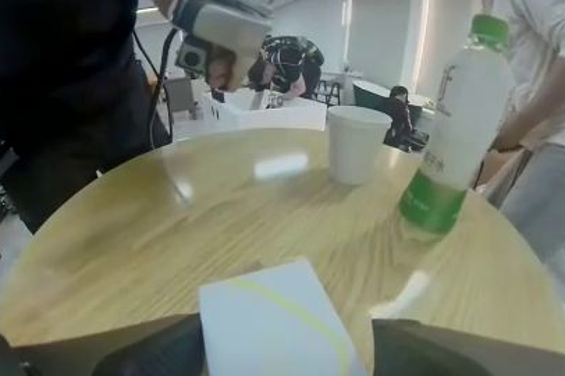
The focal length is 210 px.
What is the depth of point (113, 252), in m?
0.164
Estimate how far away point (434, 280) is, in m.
0.150
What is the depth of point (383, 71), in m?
3.033
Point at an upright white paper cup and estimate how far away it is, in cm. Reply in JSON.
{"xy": [359, 145], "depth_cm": 22.1}
